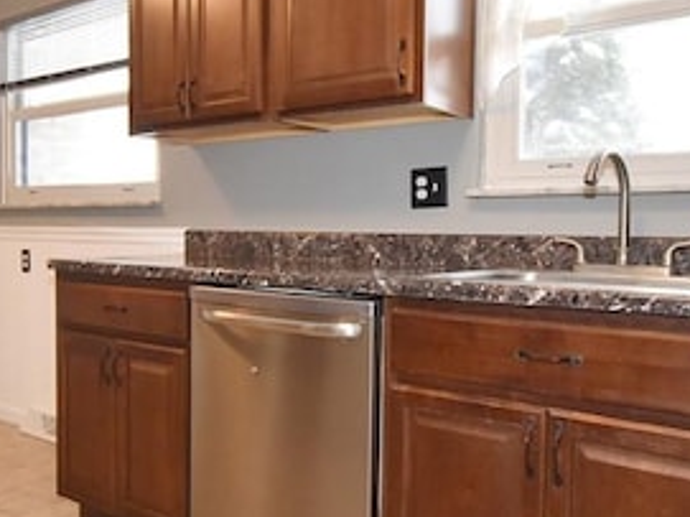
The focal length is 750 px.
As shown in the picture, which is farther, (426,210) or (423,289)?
(426,210)

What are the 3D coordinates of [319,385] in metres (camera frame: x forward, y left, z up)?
(1.83, 0.07, -0.31)

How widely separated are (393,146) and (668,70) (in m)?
0.81

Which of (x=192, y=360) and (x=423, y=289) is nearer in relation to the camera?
(x=423, y=289)

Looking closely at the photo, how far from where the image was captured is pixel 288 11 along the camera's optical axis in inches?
86.6

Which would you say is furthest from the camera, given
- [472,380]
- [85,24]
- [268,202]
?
[85,24]

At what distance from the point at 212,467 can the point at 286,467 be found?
28 centimetres

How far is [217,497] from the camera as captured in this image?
2057 millimetres

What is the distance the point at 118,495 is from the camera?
7.67 ft

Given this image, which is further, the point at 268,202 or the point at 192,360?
the point at 268,202

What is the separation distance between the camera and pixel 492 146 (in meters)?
2.21

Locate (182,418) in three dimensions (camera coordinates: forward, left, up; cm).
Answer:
(214, 47, -46)

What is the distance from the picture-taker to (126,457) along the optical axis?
231 centimetres

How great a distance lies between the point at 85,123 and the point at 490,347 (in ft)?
8.81

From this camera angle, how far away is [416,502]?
169 cm

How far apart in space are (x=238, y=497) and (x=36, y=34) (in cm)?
285

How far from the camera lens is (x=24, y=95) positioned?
3841mm

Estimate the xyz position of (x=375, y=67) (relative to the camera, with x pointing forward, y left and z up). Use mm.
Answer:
(2032, -79, 518)

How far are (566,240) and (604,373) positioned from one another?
2.13 ft

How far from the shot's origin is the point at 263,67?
2.27 metres

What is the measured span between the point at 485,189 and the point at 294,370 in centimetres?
79

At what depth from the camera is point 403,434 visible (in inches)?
67.0

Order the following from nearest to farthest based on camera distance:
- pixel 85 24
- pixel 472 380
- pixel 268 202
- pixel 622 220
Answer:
1. pixel 472 380
2. pixel 622 220
3. pixel 268 202
4. pixel 85 24
